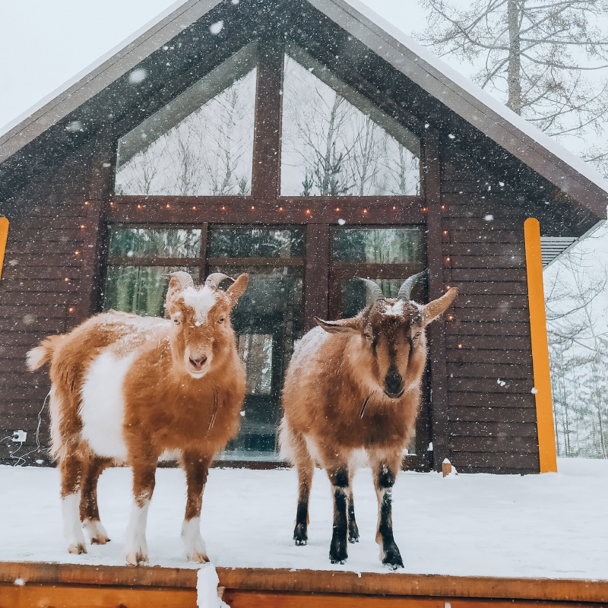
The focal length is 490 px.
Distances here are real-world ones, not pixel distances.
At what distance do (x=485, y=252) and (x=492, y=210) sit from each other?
22.7 inches

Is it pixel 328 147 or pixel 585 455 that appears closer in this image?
pixel 328 147

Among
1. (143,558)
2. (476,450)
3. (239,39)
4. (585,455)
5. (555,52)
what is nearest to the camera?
(143,558)

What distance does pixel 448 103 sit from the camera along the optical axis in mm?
5848

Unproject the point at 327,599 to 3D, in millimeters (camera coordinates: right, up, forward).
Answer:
(91, -1119, 1864)

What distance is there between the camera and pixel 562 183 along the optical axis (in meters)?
5.59

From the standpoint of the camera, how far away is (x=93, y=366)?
2.29m

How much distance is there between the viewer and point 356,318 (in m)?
2.10

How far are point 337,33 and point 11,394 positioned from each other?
21.3ft

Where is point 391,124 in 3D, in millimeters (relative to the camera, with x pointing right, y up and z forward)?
(1217, 2514, 6879)

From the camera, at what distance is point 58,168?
6.93 m

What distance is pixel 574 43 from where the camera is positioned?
10.4 metres

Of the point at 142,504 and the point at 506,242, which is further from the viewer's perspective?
the point at 506,242

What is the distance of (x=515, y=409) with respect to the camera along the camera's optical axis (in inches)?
239

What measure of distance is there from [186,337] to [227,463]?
4492mm

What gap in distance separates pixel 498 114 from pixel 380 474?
5000 millimetres

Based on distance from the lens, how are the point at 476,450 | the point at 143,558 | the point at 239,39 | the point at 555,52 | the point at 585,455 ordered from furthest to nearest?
the point at 585,455
the point at 555,52
the point at 239,39
the point at 476,450
the point at 143,558

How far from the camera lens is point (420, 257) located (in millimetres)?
6586

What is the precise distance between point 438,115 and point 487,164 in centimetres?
92

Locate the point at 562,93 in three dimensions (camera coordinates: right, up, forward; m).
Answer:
(5.44, 4.43, 10.36)

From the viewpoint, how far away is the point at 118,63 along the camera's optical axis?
6121 millimetres

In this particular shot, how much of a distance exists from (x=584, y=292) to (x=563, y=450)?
10.2 m

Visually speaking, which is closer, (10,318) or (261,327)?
(10,318)
